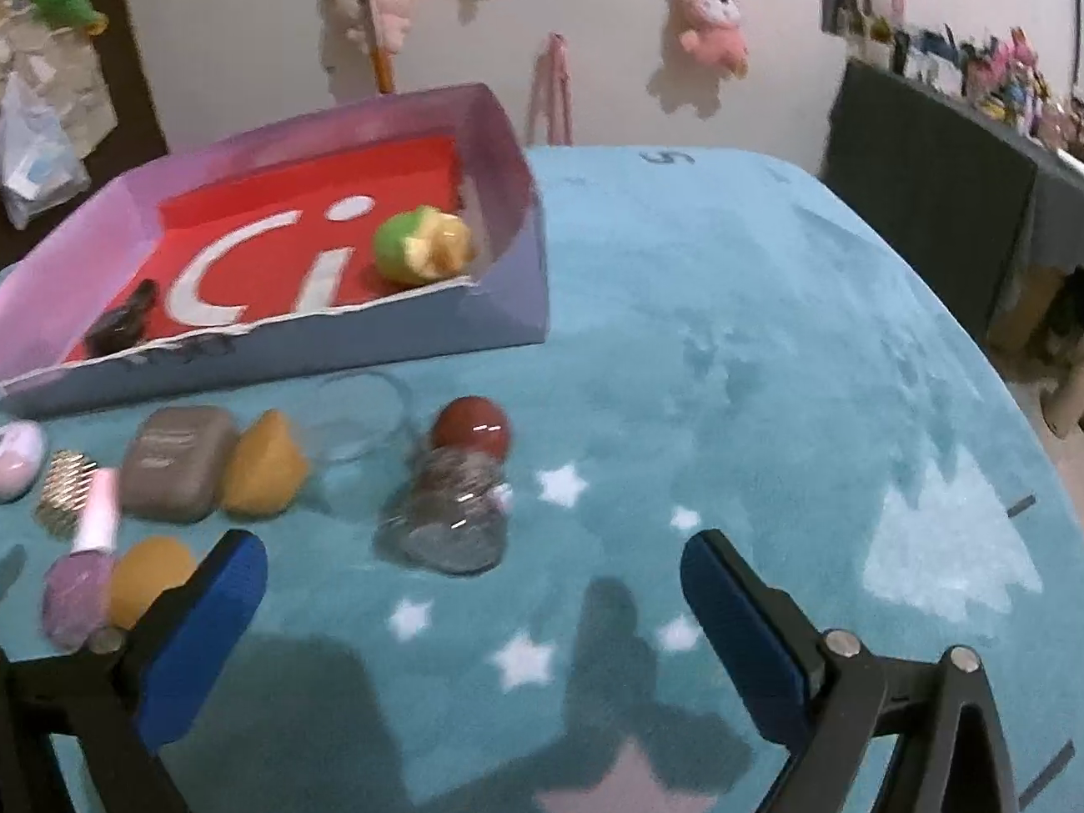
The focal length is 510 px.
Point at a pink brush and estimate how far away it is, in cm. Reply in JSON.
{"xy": [91, 561], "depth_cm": 13.3}
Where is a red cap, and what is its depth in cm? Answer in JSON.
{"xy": [473, 426], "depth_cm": 15.2}
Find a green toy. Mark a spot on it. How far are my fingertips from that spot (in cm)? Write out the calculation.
Where the fingertips would meet: at (475, 529), depth ≈ 12.9 cm
Green toy: at (420, 248), depth ≈ 22.4 cm
Ahead = object depth - fingertip depth = 22.4 - 12.9 = 9.5 cm
Right of the fingertips ≈ -2.4 cm
Down from the fingertips ≈ -10.0 cm
Distance = sqrt(ahead^2 + right^2 + down^2) = sqrt(9.5^2 + (-2.4)^2 + (-10.0)^2) = 14.0 cm
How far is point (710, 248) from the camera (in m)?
0.253
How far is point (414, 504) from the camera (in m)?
0.137
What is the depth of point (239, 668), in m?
0.125
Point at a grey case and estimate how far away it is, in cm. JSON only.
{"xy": [180, 463], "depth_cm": 16.4}
